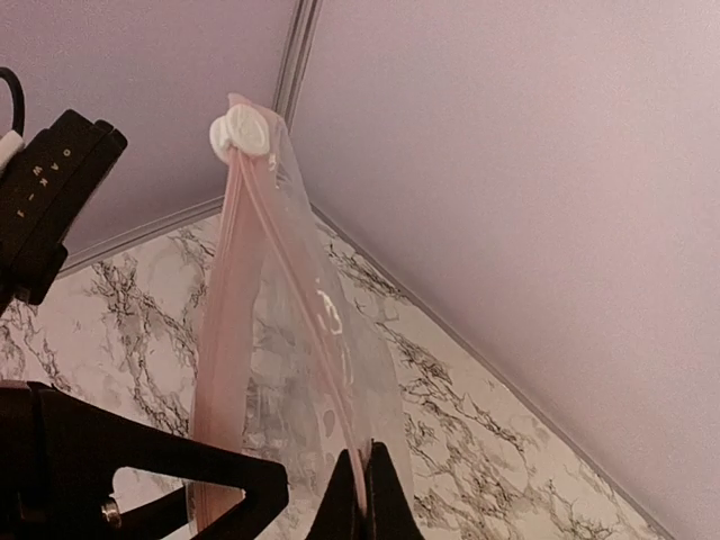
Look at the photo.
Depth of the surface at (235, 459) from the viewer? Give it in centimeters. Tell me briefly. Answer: About 9.2 centimeters from the camera.
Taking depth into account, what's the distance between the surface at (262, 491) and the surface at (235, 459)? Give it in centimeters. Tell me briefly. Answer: Somewhere around 1.6 centimeters.
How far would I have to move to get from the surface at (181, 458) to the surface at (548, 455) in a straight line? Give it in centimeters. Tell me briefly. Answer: My estimate is 54.2 centimeters.
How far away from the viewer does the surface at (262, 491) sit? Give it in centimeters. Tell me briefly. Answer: Around 9.8 centimeters.
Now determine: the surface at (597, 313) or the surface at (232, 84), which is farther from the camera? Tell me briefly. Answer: I think the surface at (232, 84).
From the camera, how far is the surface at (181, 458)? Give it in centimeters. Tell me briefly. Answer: Roughly 7.7 centimeters from the viewpoint.
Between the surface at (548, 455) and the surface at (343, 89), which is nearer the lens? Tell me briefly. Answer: The closer one is the surface at (548, 455).
